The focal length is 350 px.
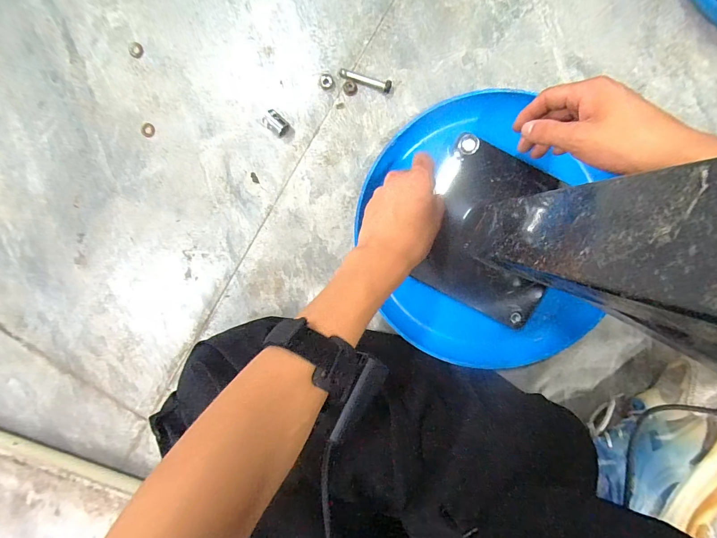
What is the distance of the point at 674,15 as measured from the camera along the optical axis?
1.196ft

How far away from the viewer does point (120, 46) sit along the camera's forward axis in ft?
1.347

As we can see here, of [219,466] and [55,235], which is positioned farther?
[55,235]

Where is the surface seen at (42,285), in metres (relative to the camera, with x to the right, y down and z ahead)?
(-0.409, 0.021, 0.450)

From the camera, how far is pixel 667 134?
237 millimetres

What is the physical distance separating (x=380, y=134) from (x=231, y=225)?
0.208m

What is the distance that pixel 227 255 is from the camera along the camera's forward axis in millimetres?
430

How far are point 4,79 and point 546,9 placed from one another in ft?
2.097

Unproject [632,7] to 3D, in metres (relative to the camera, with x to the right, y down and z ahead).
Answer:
(0.289, -0.276, 0.367)

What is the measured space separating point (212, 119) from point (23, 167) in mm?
254

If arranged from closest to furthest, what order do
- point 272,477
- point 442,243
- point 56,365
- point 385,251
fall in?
point 272,477 → point 385,251 → point 442,243 → point 56,365

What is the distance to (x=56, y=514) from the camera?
0.468 meters

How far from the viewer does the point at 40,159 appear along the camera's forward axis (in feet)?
1.418

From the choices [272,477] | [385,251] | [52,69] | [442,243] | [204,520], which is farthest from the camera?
[52,69]

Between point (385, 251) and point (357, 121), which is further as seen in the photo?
point (357, 121)

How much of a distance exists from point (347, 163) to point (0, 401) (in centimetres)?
57.6

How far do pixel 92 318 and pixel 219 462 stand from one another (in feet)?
1.291

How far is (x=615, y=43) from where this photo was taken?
1.219 ft

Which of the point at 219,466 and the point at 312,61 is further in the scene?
the point at 312,61

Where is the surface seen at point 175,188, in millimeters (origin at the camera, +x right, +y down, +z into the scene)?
(-224, -99, 427)

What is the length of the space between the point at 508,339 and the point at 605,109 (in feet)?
0.787

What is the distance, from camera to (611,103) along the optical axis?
10.08 inches

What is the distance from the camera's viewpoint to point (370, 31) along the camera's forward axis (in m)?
0.389
